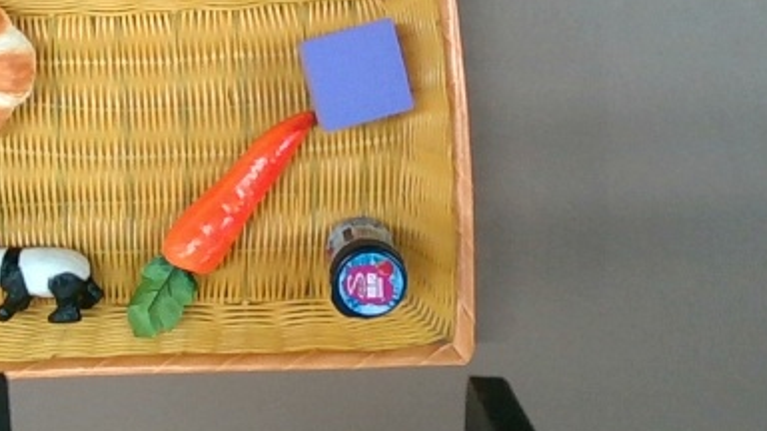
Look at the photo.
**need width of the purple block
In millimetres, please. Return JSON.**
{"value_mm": 64}

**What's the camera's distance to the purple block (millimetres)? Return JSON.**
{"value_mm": 495}

